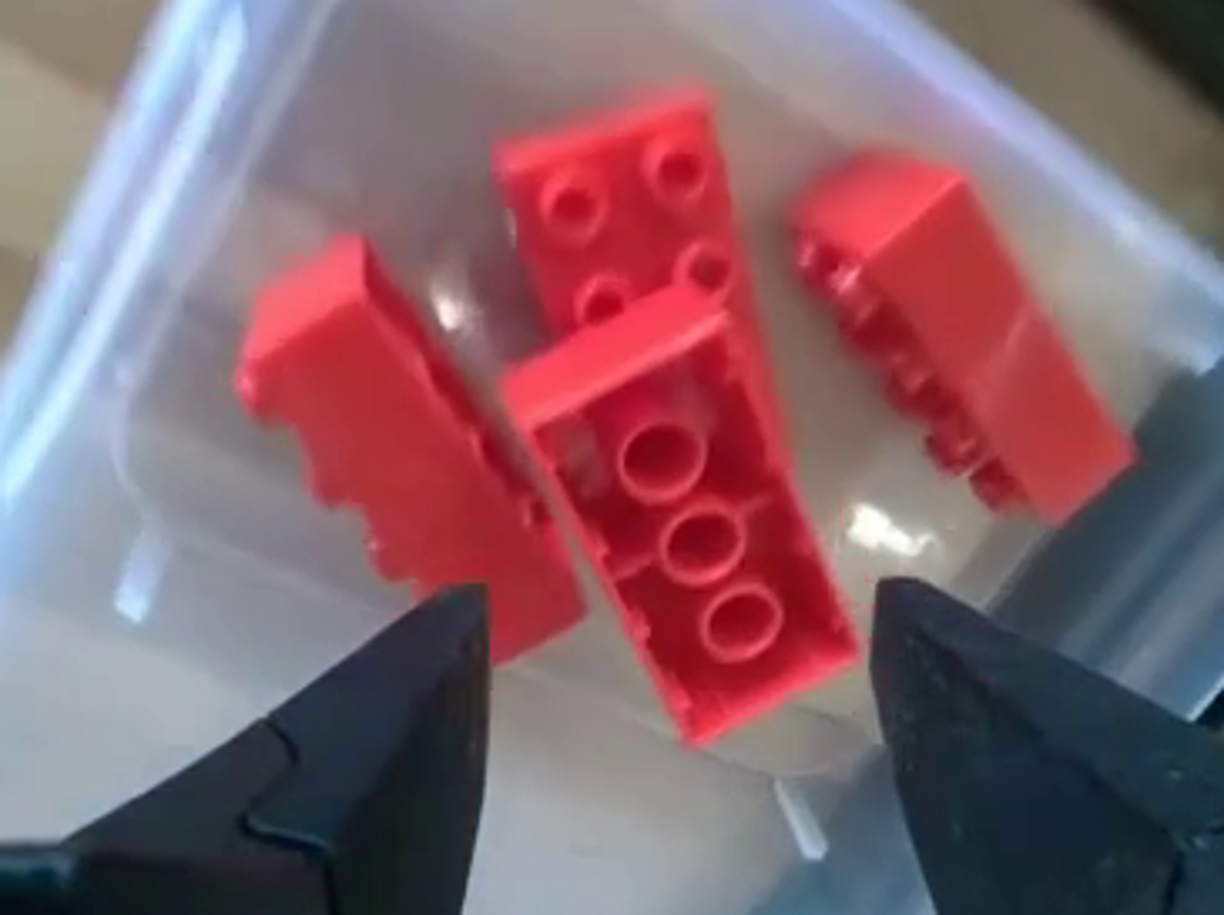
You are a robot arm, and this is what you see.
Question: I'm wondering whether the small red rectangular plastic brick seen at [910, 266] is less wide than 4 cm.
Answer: yep

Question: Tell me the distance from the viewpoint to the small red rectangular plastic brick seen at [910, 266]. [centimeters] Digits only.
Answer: 16.2

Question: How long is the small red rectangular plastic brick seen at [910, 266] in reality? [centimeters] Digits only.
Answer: 7.1

